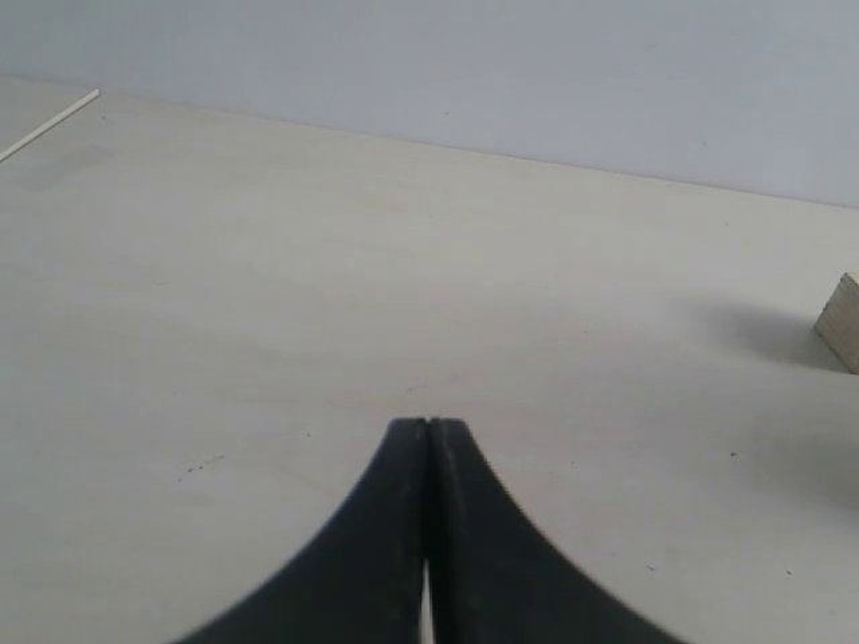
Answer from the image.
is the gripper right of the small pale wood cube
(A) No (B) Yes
A
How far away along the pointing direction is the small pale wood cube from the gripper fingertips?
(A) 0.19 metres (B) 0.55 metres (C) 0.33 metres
C
